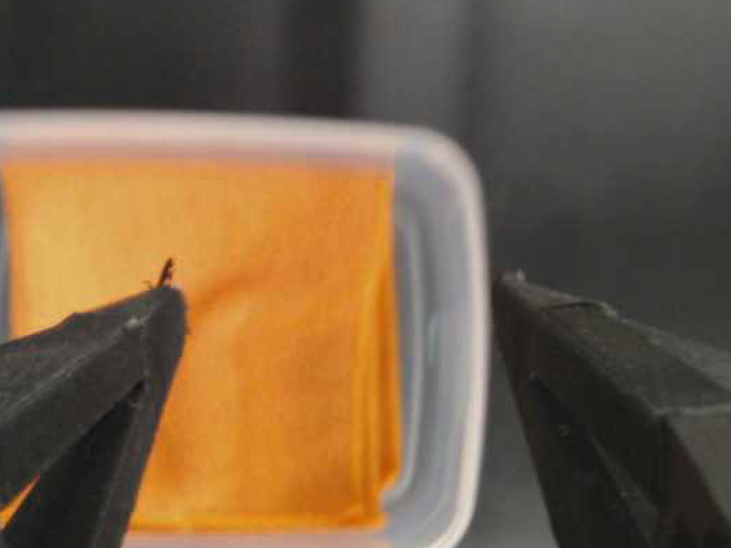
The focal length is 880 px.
**Please tell me the depth of the tub @ (449, 353) as seen from the camera. No need to be exact. Write numbers in words.**
thirty-six centimetres

**Estimate how far from the lens the towel @ (208, 339) is. No need to be exact. Write numbers in words.**
thirty-five centimetres

**In the actual world, the spot at (417, 287) is how far from the spot at (212, 263)? No need to be exact. Write numbers in words.**
nine centimetres

**Which has the larger depth value, the spot at (212, 263) or the spot at (111, 467)?**
the spot at (212, 263)

**The towel @ (208, 339) is how far from the tub @ (449, 353)? No need to be exact. Write numbers in words.**
ten centimetres

**Checking: how far is the spot at (644, 143) from my camera right now? No need to be exact. Write numbers in words.**
thirty-eight centimetres

